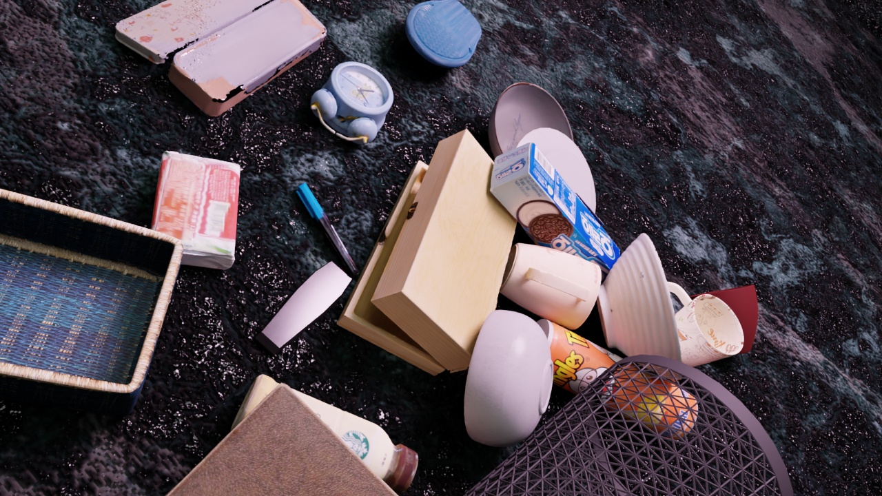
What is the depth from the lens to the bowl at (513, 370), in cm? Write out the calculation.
Edges: (518, 312), (493, 446)
True size across the view ≈ 13.6 cm
Size in the image = √((518 - 493)² + (446 - 312)²) = 136 px
Focal length ≈ 630 px
Distance = focal length · true size / size in the image = 630 · 13.6 / 136 = 63.0 cm
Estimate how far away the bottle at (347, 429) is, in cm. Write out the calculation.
Edges: (242, 401), (417, 468)
True size across the view ≈ 16.5 cm
Size in the image = √((417 - 242)² + (468 - 401)²) = 187 px
Distance = focal length · true size / size in the image = 630 · 16.5 / 187 = 55.6 cm
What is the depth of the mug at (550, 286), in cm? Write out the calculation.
Edges: (507, 264), (595, 302)
True size across the view ≈ 11.3 cm
Size in the image = √((595 - 507)² + (302 - 264)²) = 96 px
Distance = focal length · true size / size in the image = 630 · 11.3 / 96 = 74.2 cm
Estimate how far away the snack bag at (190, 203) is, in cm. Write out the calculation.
Edges: (195, 155), (195, 266)
True size across the view ≈ 10.9 cm
Size in the image = 266 - 155 = 111 px
Distance = focal length · true size / size in the image = 630 · 10.9 / 111 = 61.9 cm
